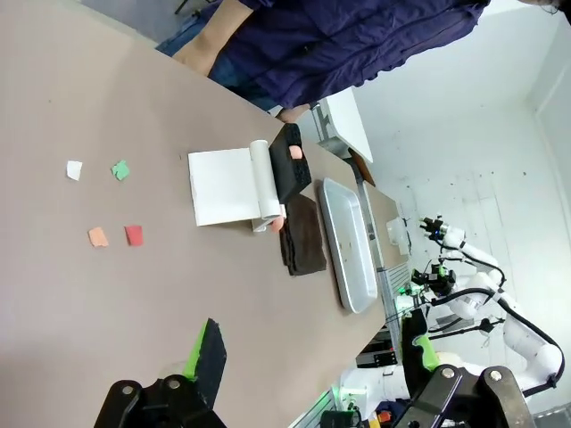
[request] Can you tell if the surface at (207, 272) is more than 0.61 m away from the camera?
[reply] No.
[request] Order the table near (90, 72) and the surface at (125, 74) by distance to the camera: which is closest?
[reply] The table near (90, 72).
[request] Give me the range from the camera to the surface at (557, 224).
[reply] 2.712 m.
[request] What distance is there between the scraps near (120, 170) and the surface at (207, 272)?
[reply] 0.168 m.
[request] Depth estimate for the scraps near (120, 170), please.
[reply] 0.319 m.
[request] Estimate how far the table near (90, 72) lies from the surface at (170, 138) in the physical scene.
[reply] 0.141 m.
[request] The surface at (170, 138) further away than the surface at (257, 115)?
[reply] No.
